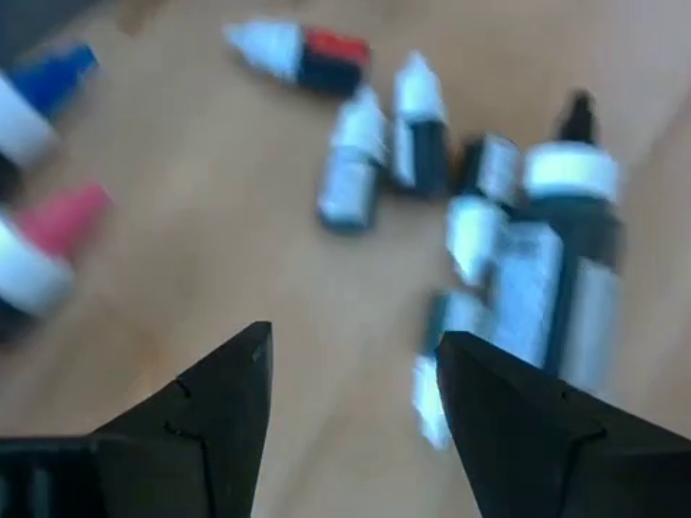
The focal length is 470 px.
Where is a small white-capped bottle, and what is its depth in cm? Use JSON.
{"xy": [346, 203], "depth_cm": 14.8}
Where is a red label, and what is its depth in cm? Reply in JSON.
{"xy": [333, 45], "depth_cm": 15.5}
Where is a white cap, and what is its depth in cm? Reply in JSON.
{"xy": [573, 167], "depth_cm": 14.2}
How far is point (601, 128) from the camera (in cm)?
17.5
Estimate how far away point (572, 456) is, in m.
0.06
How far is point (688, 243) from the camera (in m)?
0.17
